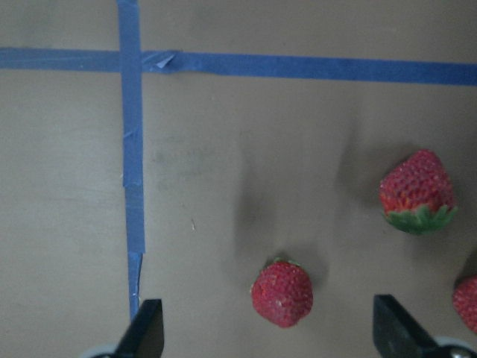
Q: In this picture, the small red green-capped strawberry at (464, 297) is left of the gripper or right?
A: Right.
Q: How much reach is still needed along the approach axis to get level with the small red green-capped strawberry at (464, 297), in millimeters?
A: 12 mm.
